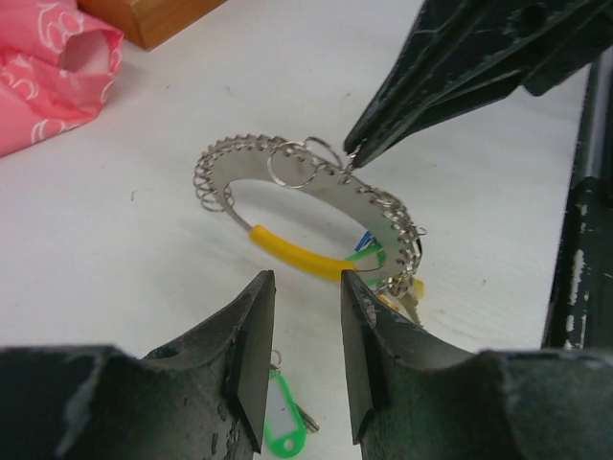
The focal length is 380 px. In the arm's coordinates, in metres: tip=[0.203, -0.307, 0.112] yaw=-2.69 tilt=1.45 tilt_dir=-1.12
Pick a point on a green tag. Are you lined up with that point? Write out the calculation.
Green tag: at (283, 426)
Spot straight below the gripper: (307, 346)
Error right in the picture ≈ -0.013 m
Error up in the picture ≈ -0.046 m
Picture right, in the arm's axes = (cos(yaw), sin(yaw)) = (cos(-2.69), sin(-2.69)) = (-0.900, -0.436)
Picture up, in the arm's axes = (-sin(yaw), cos(yaw)) = (0.436, -0.900)
Move = error right × picture right + error up × picture up = -0.013 × (-0.900, -0.436) + (-0.046) × (0.436, -0.900) = (-0.008, 0.047) m
Target = tip + move = (0.203, -0.307) + (-0.008, 0.047) = (0.195, -0.260) m
Distance to move = √((-0.008)² + 0.047²) = 0.048 m
Lined up (within 0.02 m)? 0.048 ≥ 0.02, so no
